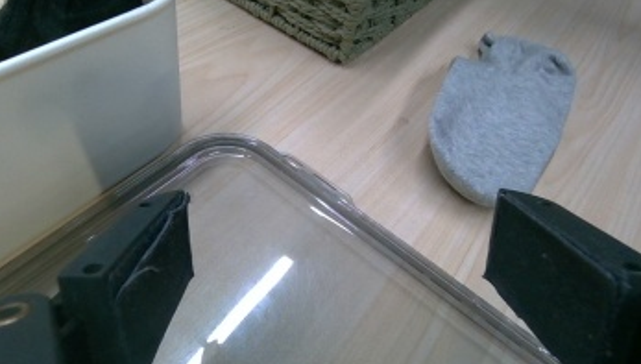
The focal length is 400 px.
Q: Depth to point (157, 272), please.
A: Roughly 7.7 centimetres from the viewpoint.
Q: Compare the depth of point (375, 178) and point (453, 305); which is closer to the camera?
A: Point (453, 305) sits closer.
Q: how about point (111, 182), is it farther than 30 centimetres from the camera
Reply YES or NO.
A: NO
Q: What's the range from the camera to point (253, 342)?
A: 14.2 centimetres.
